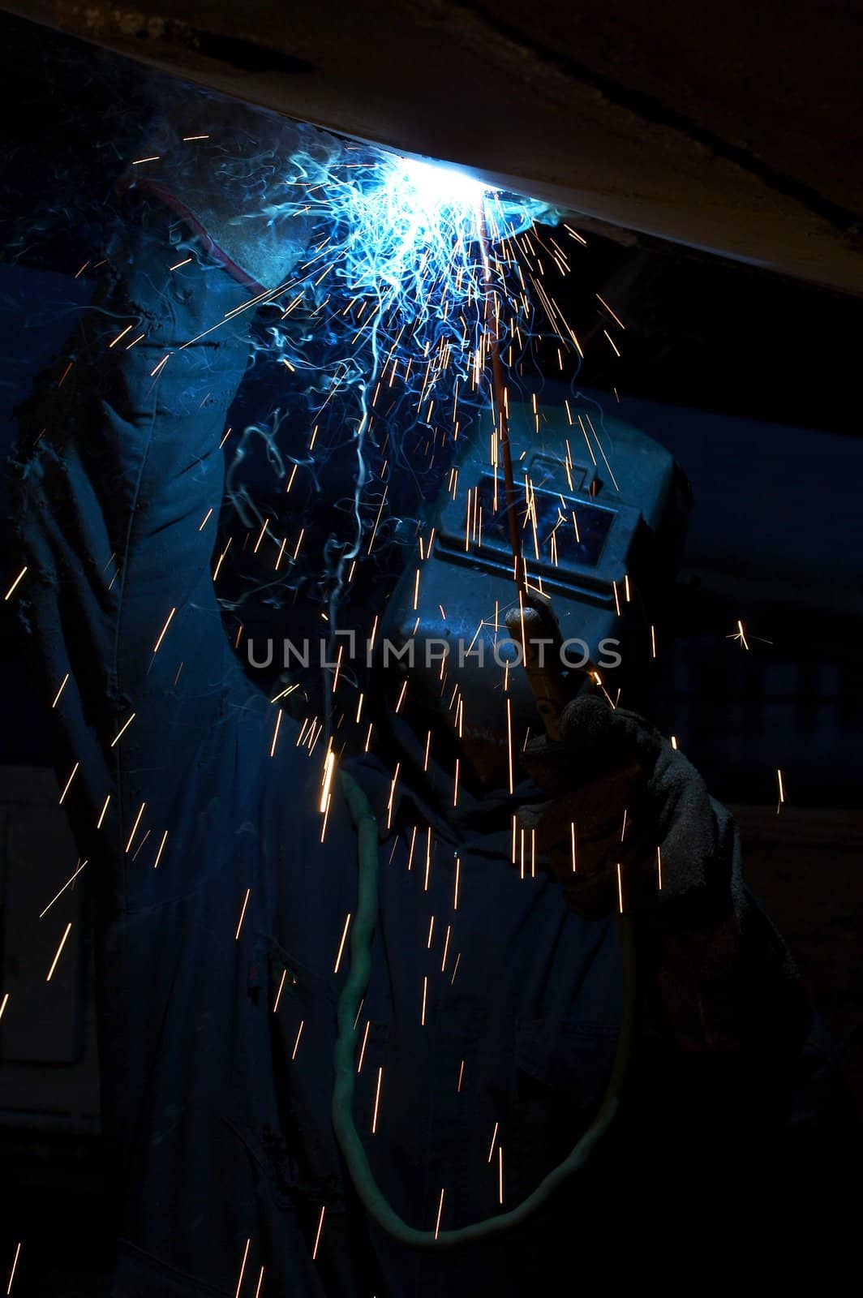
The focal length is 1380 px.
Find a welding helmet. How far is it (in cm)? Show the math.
Pixel: (568, 561)
Endpoints: (426, 737), (633, 428)
Span in the image = √((633 − 426)² + (737 − 428)²) = 372 px
Actual span ≈ 33.2 cm
Distance = focal length × actual span / span in the image = 1380 × 33.2 / 372 = 123.2 cm
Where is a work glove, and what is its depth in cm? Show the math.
Pixel: (653, 863)
Endpoints: (562, 711), (746, 1029)
Span in the image = √((746 − 562)² + (1029 − 711)²) = 367 px
Actual span ≈ 26.2 cm
Distance = focal length × actual span / span in the image = 1380 × 26.2 / 367 = 98.5 cm
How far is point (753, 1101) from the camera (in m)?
1.052
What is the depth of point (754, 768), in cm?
168.3
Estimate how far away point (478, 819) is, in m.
1.214
